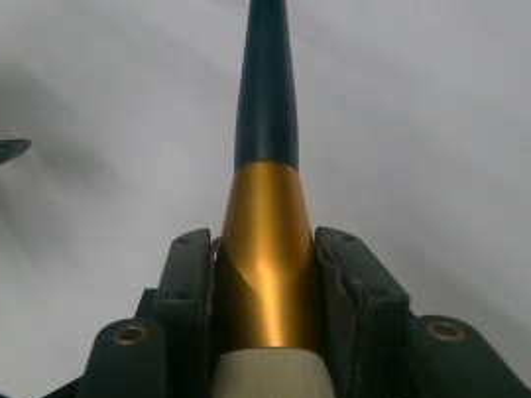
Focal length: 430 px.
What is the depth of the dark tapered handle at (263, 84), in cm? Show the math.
Actual size ≈ 1.4 cm
Opposite edges: (240, 84), (294, 84)
Size in pixels = 294 - 240 = 54 px
Depth = focal length × actual size / size in pixels = 430 × 1.4 / 54 = 11.1 cm
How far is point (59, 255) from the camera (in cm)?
21.5
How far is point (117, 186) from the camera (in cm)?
21.8
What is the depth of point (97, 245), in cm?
21.0
